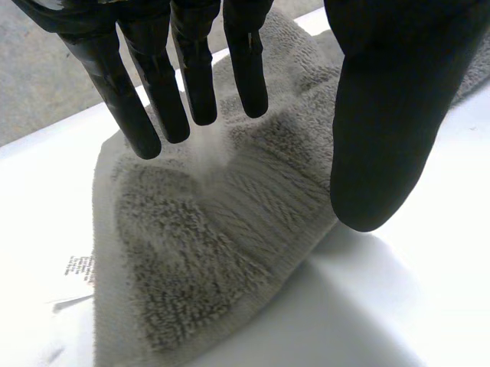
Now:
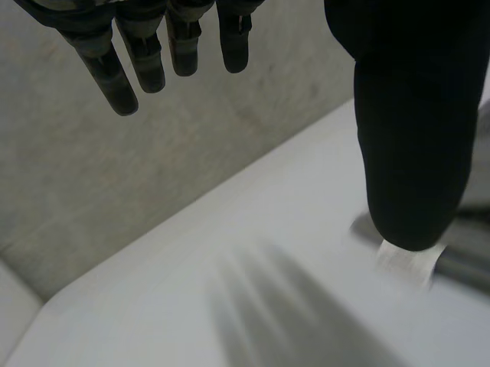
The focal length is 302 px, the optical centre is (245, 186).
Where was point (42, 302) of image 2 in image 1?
out of view
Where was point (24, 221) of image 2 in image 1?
out of view
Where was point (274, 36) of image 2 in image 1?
out of view
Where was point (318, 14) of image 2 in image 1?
out of view
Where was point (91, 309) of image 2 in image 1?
out of view
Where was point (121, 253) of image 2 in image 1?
[14, 143]
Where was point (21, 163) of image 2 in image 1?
out of view
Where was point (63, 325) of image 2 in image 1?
out of view
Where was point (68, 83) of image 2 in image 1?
out of view
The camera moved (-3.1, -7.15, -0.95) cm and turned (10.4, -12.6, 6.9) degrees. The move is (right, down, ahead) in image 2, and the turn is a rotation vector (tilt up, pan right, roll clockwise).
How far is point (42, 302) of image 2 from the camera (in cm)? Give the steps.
In image 1: out of view, so can't triangulate
Estimated depth ~ 62.1 cm
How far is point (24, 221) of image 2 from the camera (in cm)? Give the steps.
In image 1: out of view, so can't triangulate
Estimated depth ~ 60.5 cm
